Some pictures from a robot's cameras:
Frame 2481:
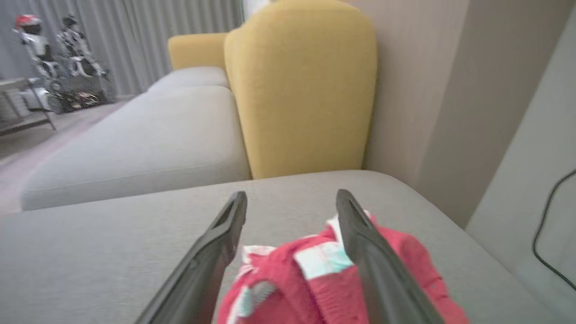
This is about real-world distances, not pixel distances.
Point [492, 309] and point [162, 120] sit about 0.903m from each other.
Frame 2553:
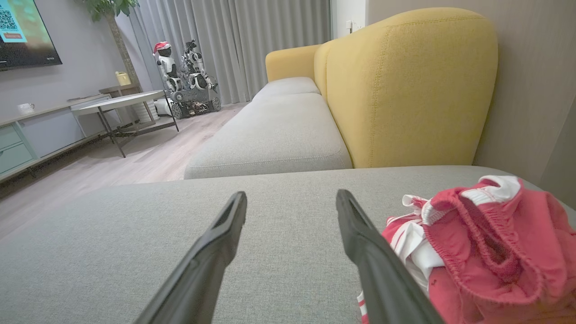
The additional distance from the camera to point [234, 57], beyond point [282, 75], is 0.667m.
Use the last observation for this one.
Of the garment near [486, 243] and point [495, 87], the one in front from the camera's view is the garment near [486, 243].
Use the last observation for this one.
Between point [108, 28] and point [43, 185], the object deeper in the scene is point [108, 28].
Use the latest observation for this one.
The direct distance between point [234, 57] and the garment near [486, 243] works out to 3.921m.
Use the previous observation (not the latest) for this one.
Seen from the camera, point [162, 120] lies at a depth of 0.757m.
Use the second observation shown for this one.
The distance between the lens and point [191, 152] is 1.847m.
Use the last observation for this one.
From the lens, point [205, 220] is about 0.375m away.
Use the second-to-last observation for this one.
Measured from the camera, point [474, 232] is 0.573m away.
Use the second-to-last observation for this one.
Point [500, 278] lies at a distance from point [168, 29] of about 3.870m.
